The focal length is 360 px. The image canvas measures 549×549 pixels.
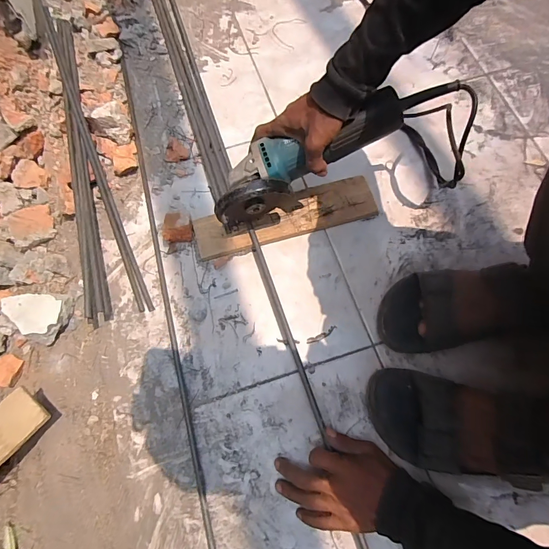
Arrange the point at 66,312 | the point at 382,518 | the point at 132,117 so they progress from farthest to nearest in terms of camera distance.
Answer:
the point at 132,117, the point at 66,312, the point at 382,518

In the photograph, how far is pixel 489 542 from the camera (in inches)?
13.73

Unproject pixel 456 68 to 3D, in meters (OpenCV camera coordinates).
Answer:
(0.338, -0.383, 0.680)

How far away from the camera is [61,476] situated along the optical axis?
46.6 centimetres

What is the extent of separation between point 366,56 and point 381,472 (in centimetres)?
45.9

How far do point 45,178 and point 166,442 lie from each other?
1.576 feet

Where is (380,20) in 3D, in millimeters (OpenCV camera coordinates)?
(104, -249, 356)

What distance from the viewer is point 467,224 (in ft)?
1.882

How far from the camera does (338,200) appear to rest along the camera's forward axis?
0.568 m

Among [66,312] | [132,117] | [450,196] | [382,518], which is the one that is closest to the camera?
[382,518]

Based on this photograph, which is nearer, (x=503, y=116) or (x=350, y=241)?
(x=350, y=241)

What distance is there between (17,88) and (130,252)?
38.1 centimetres

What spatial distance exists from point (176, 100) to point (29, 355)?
0.501 meters

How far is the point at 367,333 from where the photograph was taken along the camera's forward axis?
1.706 feet

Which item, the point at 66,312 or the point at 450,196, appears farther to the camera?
the point at 450,196

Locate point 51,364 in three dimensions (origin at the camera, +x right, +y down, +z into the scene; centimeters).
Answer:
(-32.2, 13.0, 51.2)

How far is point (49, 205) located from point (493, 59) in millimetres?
842

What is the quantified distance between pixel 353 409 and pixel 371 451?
59 millimetres

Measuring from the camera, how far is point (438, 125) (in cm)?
64.8

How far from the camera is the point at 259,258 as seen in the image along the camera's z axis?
558 mm

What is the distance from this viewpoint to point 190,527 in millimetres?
441

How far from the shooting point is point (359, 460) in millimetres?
430
